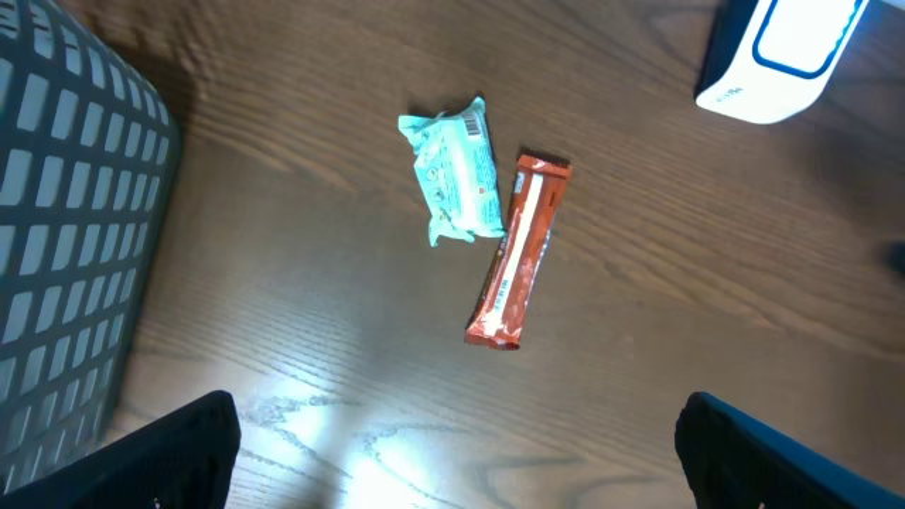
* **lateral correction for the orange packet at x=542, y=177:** right
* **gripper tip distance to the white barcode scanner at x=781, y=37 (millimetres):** 438
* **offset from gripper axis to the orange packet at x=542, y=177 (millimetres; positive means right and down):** [82, 52]
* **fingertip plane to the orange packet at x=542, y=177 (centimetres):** 34.2
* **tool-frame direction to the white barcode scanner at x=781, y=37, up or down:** up
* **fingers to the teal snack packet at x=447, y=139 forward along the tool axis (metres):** 0.316
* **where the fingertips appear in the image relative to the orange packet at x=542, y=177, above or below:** below
